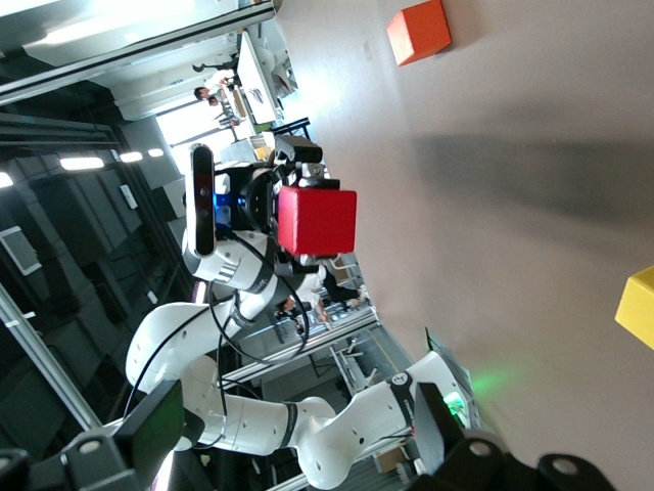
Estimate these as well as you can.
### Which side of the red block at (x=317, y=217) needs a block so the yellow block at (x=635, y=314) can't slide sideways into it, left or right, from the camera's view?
right

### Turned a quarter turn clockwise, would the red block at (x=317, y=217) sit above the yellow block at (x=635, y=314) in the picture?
yes

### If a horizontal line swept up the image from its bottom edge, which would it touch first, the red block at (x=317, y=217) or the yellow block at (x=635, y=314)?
the yellow block

